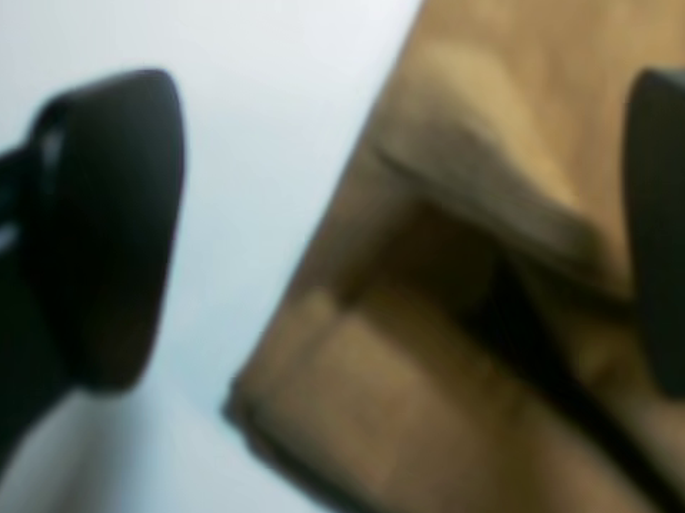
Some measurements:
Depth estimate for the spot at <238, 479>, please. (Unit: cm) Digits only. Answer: 17.6
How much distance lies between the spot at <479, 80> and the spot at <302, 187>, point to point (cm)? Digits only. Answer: 5.0
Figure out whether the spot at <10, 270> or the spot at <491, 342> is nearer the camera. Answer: spot at <10, 270>
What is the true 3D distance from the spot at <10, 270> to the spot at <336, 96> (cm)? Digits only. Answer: 12.3
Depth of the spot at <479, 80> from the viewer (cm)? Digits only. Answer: 18.1
